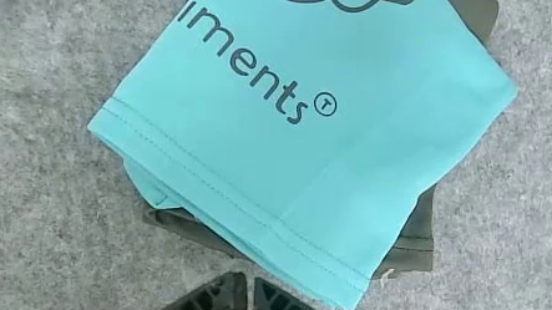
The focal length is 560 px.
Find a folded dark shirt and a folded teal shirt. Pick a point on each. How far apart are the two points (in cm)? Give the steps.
Folded dark shirt: at (424, 243), depth: about 30.1 cm
Folded teal shirt: at (314, 112), depth: about 26.6 cm
Difference across the image: about 8.9 cm
Depth difference = 30.1 - 26.6 = 3.5 cm
Distance = sqrt(difference across the image^2 + depth difference^2) = sqrt(8.9^2 + 3.5^2) = 9.6 cm
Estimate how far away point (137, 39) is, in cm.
27.8
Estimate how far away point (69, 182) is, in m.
0.273
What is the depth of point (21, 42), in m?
0.265
